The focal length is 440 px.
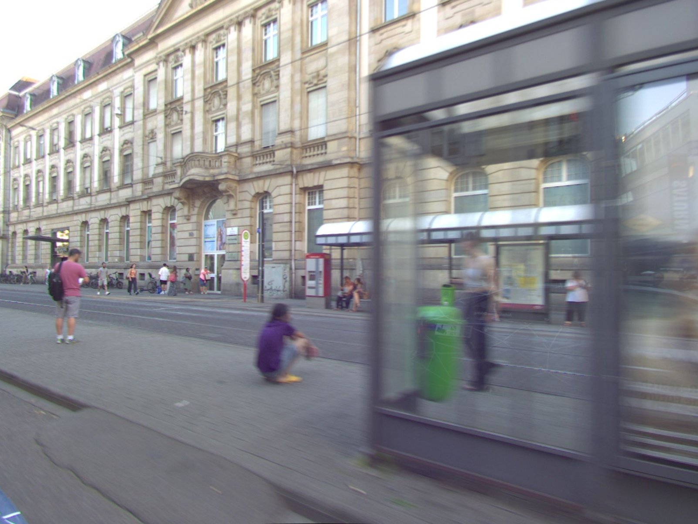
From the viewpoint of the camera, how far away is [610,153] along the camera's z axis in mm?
2183

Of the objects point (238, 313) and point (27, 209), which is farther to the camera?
point (27, 209)

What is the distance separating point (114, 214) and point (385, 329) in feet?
97.7

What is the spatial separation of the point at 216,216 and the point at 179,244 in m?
3.36

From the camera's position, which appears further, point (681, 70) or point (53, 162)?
point (53, 162)

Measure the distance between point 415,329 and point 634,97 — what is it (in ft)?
31.0

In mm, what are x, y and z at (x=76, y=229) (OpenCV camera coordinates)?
(-24024, -2751, 36840)

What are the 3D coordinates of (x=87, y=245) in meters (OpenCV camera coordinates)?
(-23.14, -1.40, 37.02)

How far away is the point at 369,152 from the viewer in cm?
290

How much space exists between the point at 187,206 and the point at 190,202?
32cm

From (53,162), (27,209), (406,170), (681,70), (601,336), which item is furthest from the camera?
(27,209)

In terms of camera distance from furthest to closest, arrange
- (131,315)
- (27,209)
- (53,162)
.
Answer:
(27,209) → (53,162) → (131,315)

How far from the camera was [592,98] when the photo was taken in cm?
224

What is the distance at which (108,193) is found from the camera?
111 feet

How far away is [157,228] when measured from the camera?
28246 millimetres

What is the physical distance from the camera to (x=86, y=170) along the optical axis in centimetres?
3667

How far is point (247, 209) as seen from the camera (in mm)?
23407

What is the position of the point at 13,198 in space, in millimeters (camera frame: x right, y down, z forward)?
(-37306, -6806, 46035)

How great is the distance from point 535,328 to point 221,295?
17396 mm

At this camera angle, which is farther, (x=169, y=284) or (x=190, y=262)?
(x=190, y=262)

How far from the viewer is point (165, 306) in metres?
17.7

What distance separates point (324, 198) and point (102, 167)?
24400 mm

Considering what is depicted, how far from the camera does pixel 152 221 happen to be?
93.8 ft
